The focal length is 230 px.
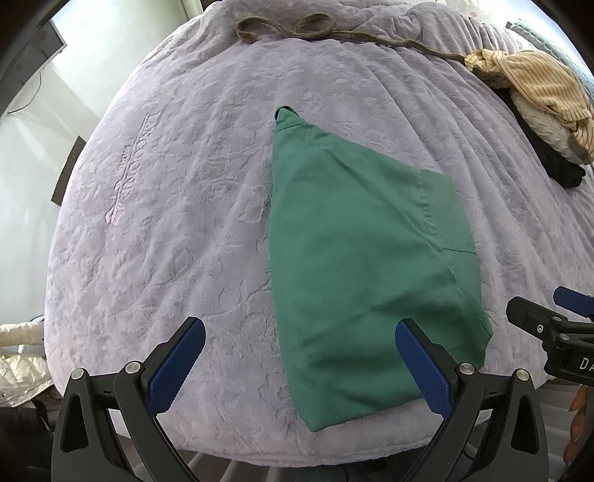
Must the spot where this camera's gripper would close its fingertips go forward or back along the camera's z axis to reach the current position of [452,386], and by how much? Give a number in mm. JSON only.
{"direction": "back", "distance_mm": 79}

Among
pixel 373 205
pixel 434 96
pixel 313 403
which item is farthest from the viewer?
pixel 434 96

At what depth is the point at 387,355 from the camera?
19.1cm

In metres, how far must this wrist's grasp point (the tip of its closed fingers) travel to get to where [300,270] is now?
0.085

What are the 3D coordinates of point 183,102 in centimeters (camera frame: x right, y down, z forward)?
(-23.2, -30.4, 35.4)

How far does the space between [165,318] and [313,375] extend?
0.632ft

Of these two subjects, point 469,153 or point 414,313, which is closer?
point 414,313

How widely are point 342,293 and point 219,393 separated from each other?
0.182m

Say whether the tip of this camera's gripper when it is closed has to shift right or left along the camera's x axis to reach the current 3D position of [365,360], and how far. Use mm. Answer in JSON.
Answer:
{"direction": "right", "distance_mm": 62}

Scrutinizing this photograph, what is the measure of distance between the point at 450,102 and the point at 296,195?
464 mm

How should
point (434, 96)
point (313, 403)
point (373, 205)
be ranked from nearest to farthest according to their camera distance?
point (313, 403), point (373, 205), point (434, 96)

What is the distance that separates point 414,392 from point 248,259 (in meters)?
0.238

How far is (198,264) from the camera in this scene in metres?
0.265

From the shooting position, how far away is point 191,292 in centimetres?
25.4

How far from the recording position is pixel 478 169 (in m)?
0.302

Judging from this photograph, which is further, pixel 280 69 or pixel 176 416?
pixel 280 69

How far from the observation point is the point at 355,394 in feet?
0.573

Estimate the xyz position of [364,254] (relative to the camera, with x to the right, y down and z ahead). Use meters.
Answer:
(0.065, 0.002, 0.217)

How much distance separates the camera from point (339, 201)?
235 mm

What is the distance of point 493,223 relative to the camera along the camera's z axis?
10.62 inches

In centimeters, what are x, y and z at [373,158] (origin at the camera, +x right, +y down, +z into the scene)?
(9.6, -11.8, 26.3)

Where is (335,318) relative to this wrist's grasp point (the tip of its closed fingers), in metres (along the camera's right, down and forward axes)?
(0.034, 0.024, 0.066)

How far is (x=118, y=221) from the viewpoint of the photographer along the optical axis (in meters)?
0.291

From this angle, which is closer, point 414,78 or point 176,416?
point 176,416

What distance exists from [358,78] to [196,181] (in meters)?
0.370

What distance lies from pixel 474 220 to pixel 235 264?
35.0 centimetres

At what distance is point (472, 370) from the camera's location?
55mm
